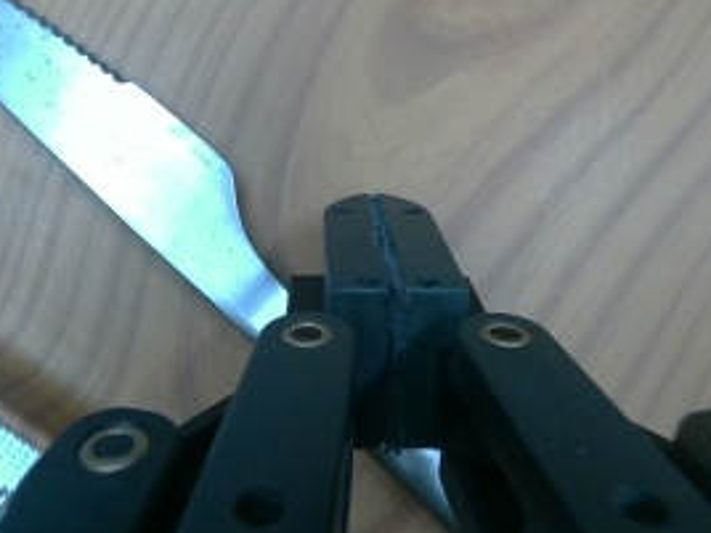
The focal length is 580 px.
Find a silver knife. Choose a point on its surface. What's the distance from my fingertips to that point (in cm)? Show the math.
Where the fingertips would meet: pixel (357, 243), depth ≈ 10.8 cm
Silver knife: pixel (141, 160), depth ≈ 11.3 cm
Ahead = object depth − fingertip depth = 11.3 − 10.8 = 0.5 cm
Right of the fingertips ≈ -4.2 cm
Down from the fingertips ≈ -1.7 cm
Distance = √(ahead² + right² + down²) = √(0.5² + (-4.2)² + (-1.7)²) = 4.6 cm
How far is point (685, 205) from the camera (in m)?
0.12
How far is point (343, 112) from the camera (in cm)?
11.6
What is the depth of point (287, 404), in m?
0.06
